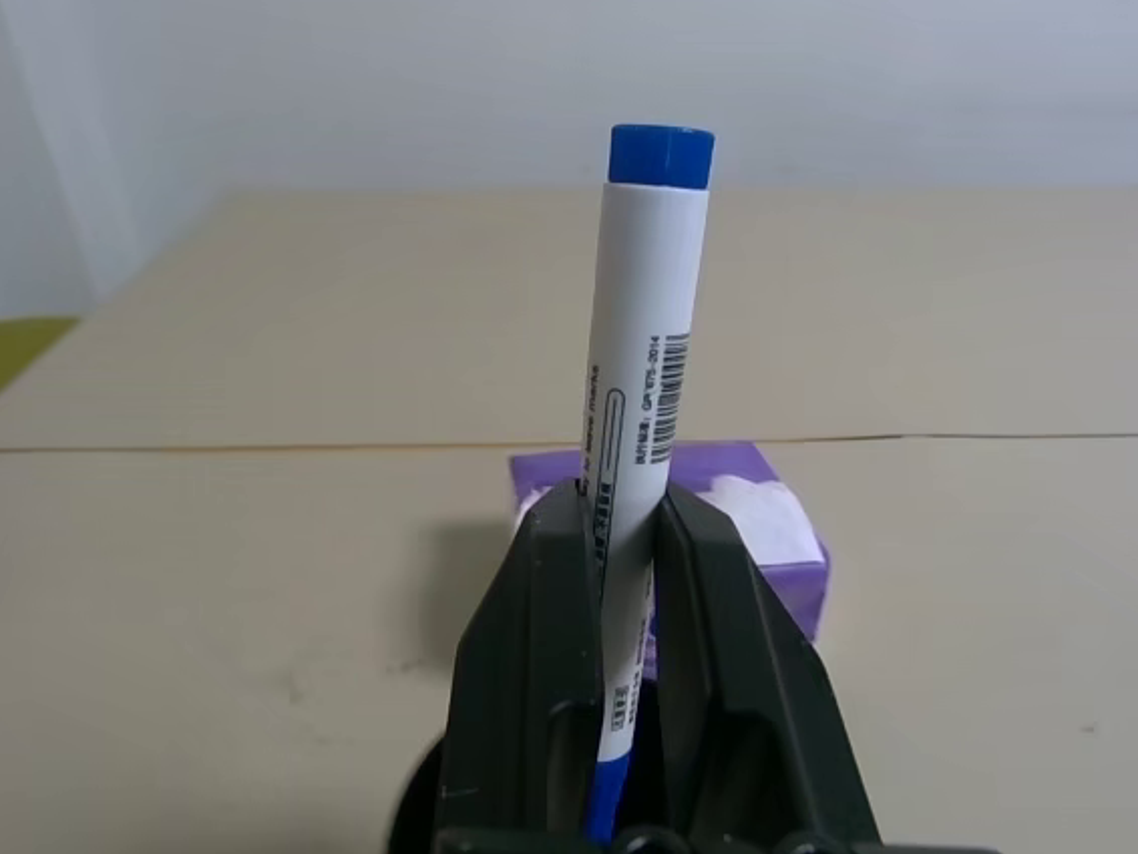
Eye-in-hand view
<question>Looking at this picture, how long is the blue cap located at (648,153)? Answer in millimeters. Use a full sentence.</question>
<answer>The actual length of the blue cap located at (648,153) is close to 14 mm.</answer>
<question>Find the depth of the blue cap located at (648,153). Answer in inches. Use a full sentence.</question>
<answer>From the lens, the blue cap located at (648,153) is about 4.1 in away.</answer>
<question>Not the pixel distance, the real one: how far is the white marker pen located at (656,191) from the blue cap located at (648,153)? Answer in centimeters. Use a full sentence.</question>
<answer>The vector from the white marker pen located at (656,191) to the blue cap located at (648,153) has a length of 0.5 cm.</answer>
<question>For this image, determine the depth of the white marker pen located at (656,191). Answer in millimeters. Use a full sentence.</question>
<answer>The white marker pen located at (656,191) sits 105 mm from the camera.</answer>
